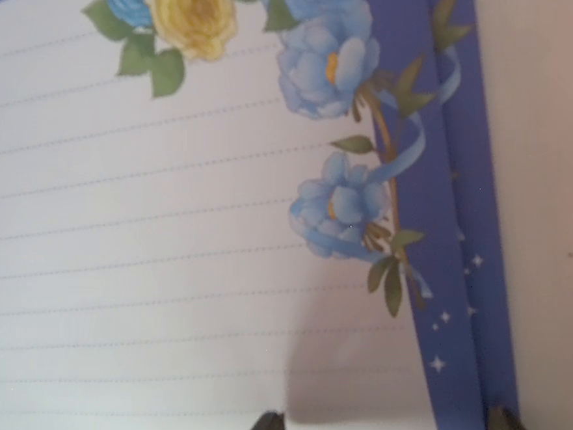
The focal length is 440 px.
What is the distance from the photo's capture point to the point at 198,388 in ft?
0.405

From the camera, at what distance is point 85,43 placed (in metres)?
0.102

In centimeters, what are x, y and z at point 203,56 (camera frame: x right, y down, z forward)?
(-1.6, -3.0, 9.3)

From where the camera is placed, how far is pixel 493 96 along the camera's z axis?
0.245ft

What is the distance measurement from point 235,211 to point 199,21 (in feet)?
0.122

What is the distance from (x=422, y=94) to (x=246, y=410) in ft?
0.286

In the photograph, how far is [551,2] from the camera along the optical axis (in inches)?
2.58

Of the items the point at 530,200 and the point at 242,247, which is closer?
the point at 530,200

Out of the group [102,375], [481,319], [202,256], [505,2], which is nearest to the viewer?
[505,2]

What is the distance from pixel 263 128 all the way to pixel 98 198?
4.4 centimetres

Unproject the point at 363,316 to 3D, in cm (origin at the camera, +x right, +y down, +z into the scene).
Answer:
(1.8, 2.2, 10.0)

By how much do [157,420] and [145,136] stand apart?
72 millimetres

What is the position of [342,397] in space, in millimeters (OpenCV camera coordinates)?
(14, 41, 109)

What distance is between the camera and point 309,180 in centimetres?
9.4

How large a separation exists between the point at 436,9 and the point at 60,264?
0.104 m

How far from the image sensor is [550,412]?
0.290 ft

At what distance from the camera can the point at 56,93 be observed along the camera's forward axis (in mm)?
108

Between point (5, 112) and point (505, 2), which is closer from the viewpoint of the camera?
point (505, 2)

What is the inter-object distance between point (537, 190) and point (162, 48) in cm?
8.0

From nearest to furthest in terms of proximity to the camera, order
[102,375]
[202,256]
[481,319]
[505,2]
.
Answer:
[505,2] → [481,319] → [202,256] → [102,375]

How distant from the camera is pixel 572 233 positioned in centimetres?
7.6

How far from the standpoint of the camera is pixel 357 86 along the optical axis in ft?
0.275
